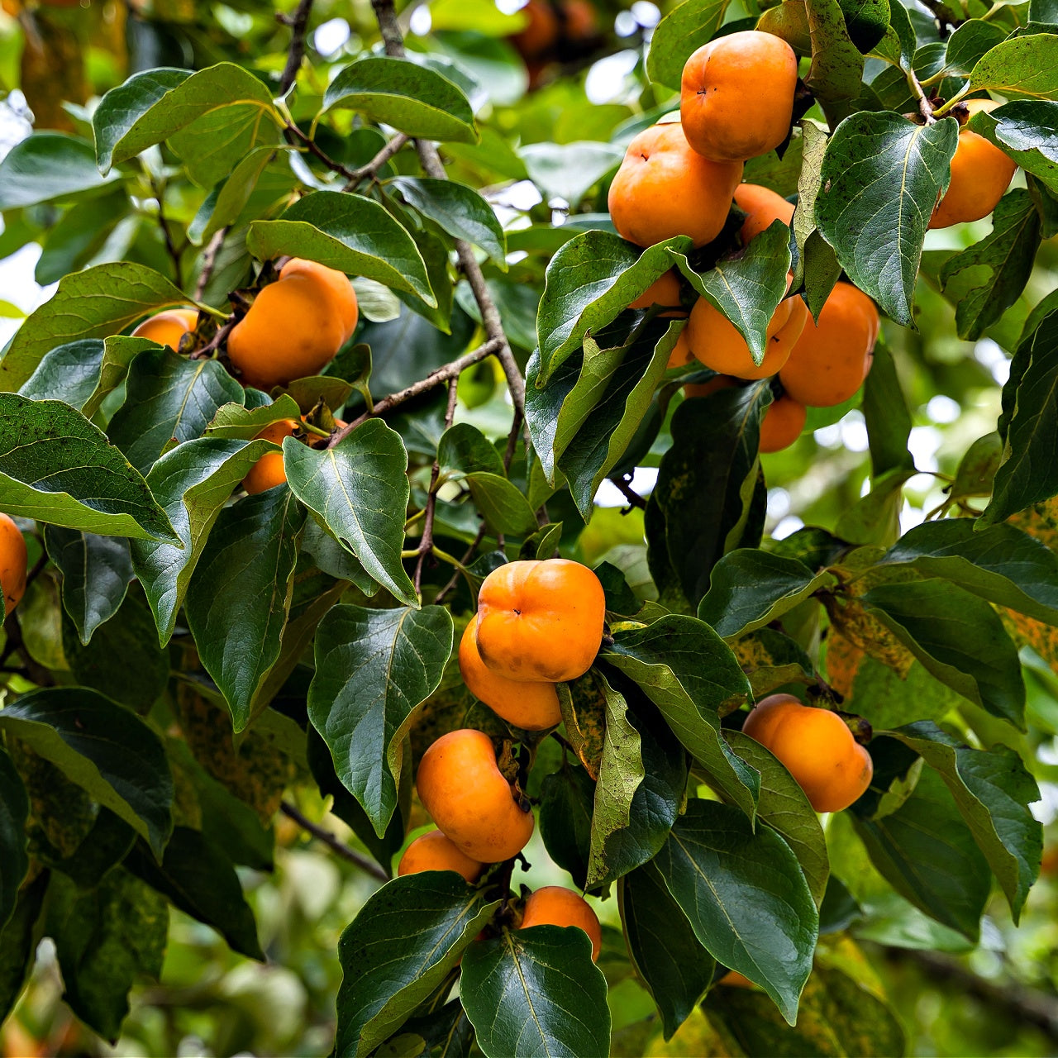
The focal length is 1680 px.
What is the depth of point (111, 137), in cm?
98.7
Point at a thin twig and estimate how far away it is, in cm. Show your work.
Pixel: (420, 388)
Edges: (327, 446), (498, 343)
Apparent size = √((498 − 327)² + (446 − 343)²) = 200 px
Real size ≈ 11.7 cm
Distance = focal length × real size / apparent size = 1680 × 11.7 / 200 = 98.3 cm
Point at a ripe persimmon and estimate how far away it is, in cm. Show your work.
Pixel: (669, 189)
Edges: (609, 186), (733, 193)
Apparent size = √((733 − 609)² + (193 − 186)²) = 124 px
Real size ≈ 6.3 cm
Distance = focal length × real size / apparent size = 1680 × 6.3 / 124 = 85.4 cm
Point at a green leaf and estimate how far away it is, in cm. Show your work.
Pixel: (245, 596)
Edges: (235, 729), (263, 492)
Apparent size = √((263 − 235)² + (729 − 492)²) = 239 px
Real size ≈ 12.4 cm
Distance = focal length × real size / apparent size = 1680 × 12.4 / 239 = 87.2 cm
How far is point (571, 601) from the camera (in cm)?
81.6
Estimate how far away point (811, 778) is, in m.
0.89
